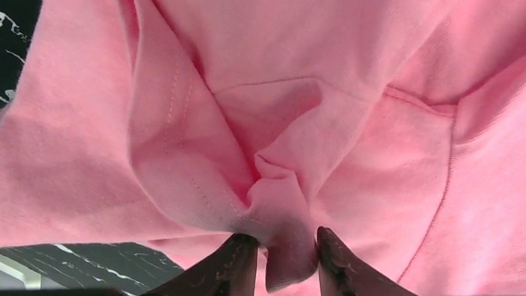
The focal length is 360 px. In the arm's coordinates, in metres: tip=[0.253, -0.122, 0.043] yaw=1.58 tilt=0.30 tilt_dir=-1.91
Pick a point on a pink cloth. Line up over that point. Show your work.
Pink cloth: at (396, 104)
Spot straight below the gripper: (288, 232)
Error right in the image ≈ 0.031 m
Error up in the image ≈ 0.051 m
Image right, in the arm's axes = (cos(yaw), sin(yaw)) = (cos(1.58), sin(1.58)) = (-0.009, 1.000)
Image up, in the arm's axes = (-sin(yaw), cos(yaw)) = (-1.000, -0.009)
Move = error right × image right + error up × image up = 0.031 × (-0.009, 1.000) + 0.051 × (-1.000, -0.009) = (-0.051, 0.031) m
Goal = tip + move = (0.253, -0.122) + (-0.051, 0.031) = (0.202, -0.091) m
Distance to move = √((-0.051)² + 0.031²) = 0.060 m
Lined up before the move (within 0.02 m)? 0.060 ≥ 0.02, so no
